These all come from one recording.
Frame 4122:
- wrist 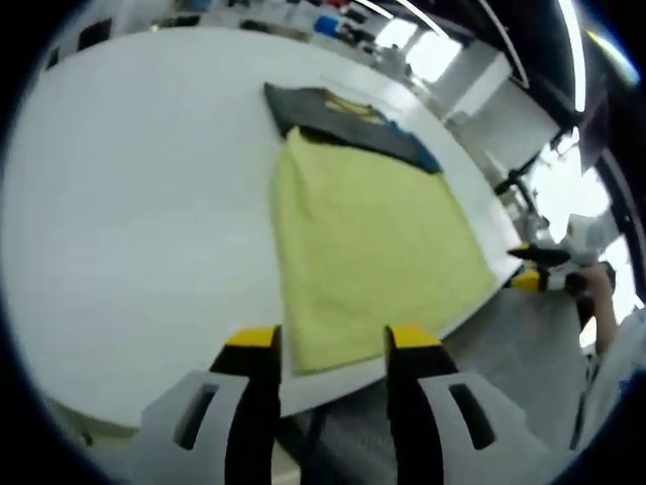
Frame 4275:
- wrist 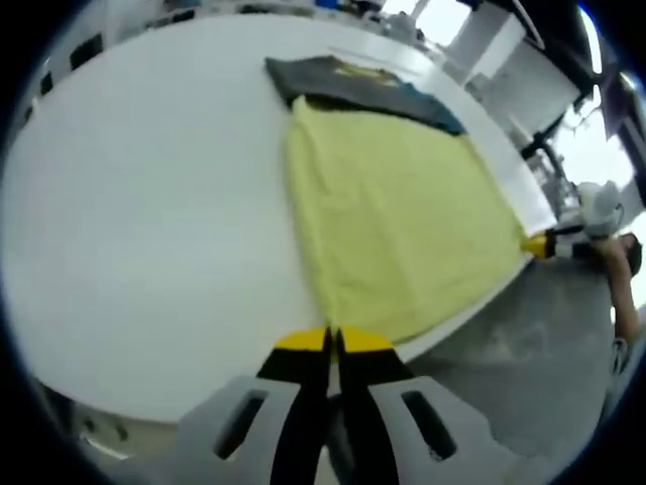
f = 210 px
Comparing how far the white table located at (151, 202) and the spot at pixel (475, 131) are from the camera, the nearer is the white table located at (151, 202).
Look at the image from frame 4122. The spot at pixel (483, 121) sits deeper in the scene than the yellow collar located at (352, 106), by 112.0 inches.
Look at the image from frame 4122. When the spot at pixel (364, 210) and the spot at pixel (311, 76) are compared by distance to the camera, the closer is the spot at pixel (364, 210).
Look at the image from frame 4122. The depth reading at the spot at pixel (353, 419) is 4.6 inches.
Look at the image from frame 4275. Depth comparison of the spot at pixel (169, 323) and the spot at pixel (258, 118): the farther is the spot at pixel (258, 118).
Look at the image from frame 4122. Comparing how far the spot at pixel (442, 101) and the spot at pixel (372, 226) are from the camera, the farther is the spot at pixel (442, 101).
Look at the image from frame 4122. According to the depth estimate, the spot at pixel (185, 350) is 3.7 inches from the camera.
